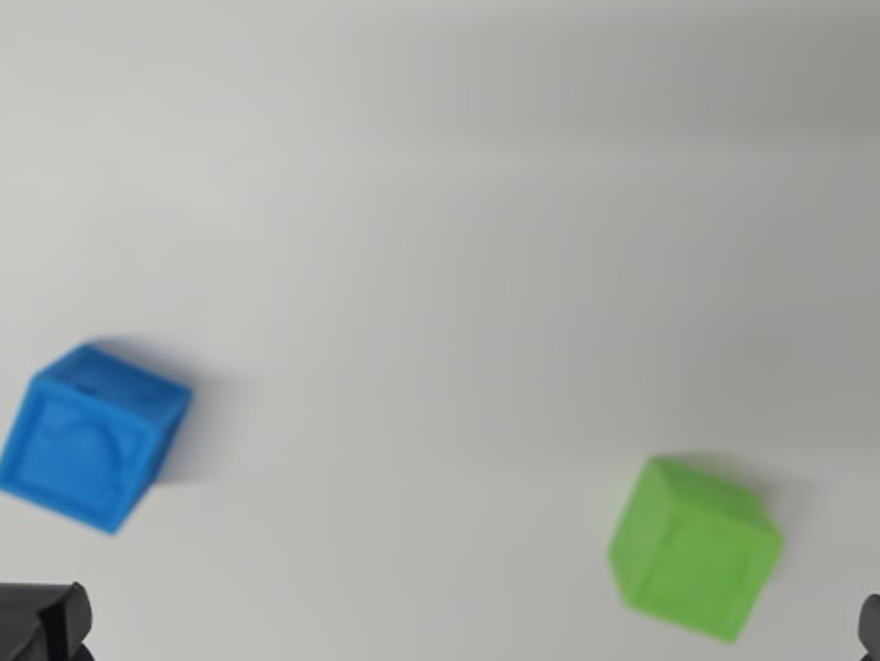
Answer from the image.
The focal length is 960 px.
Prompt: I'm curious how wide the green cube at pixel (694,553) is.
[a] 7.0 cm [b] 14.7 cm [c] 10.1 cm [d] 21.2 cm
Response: [a]

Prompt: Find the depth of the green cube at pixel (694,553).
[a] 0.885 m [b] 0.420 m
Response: [b]

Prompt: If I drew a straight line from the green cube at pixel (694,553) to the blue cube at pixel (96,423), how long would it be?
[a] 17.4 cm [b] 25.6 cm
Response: [b]

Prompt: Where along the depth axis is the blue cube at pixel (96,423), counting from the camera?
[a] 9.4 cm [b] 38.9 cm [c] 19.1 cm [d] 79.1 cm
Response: [b]

